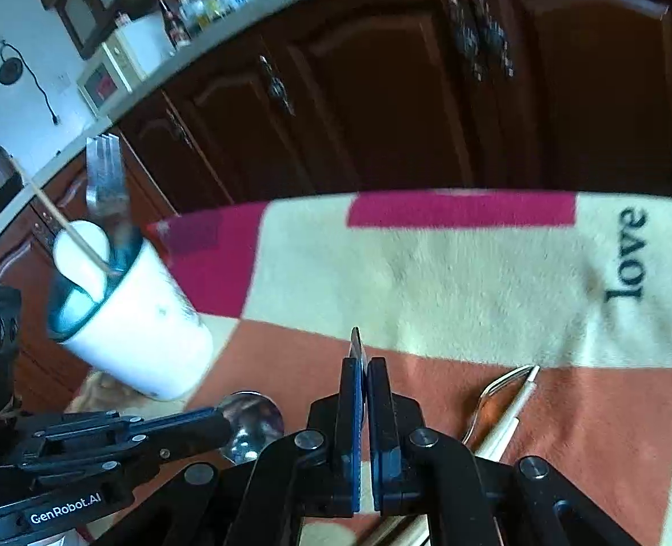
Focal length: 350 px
From the camera, how far is the cloth at pixel [466, 274]? Report lengths in cm. No need to be exact. Digits only. Answer: 21
Is the fork at pixel [104, 183] located more distant from the camera compared to the spot at pixel [399, 283]? Yes or no? Answer: no
From the viewpoint of this shot, is the white cup at pixel [140, 332] under 30 centimetres away? Yes or no? Answer: yes
Depth of the spot at pixel [219, 342] from the viewer? Report lengths in cm. No need to be exact. Digits only. Answer: 31
Distance of the spoon at pixel [252, 426] from the lens? Report lengths in cm. No need to be exact. Digits only. Answer: 17
I'd like the distance from the camera to the spot at pixel [190, 395]. Report lengths in cm. No need to be exact. Digits only. Answer: 28
